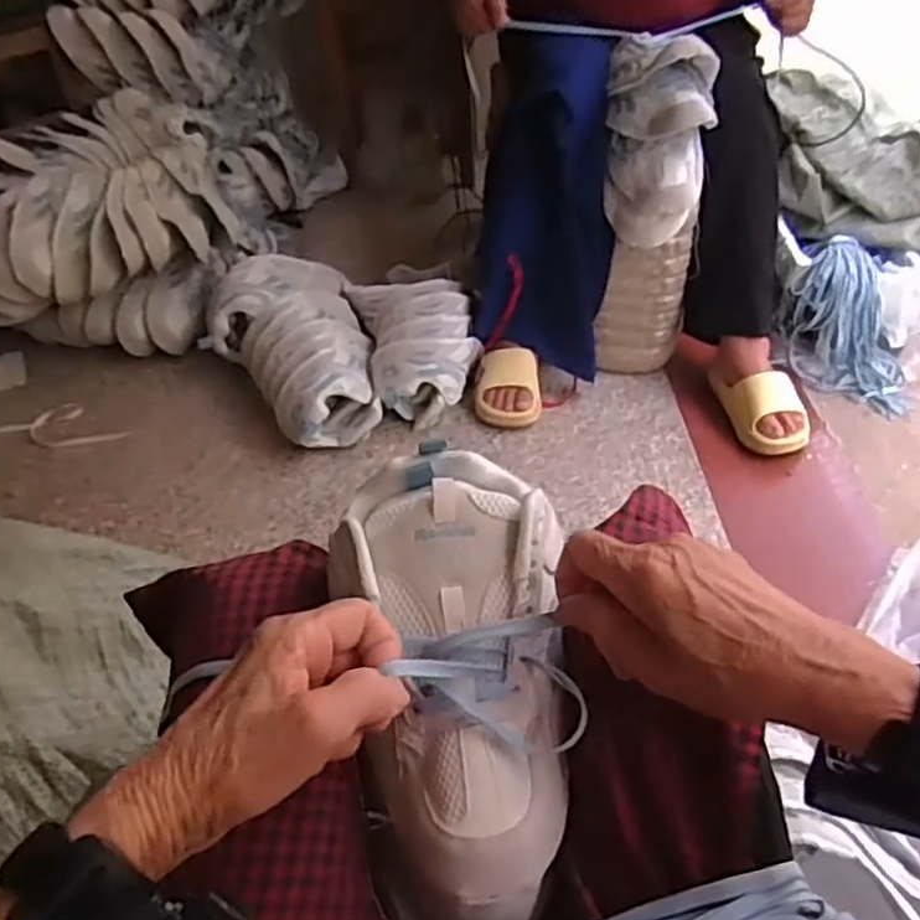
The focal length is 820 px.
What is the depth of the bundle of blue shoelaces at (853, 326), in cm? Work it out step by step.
Opposite edges: (839, 236), (881, 414)
Actual size ≈ 30.5 cm
Size in pixels = sqrt((881 - 839)^2 + (414 - 236)^2) = 183 px
Distance from the camera = focal length * actual size / size in pixels = 820 * 30.5 / 183 = 136.7 cm
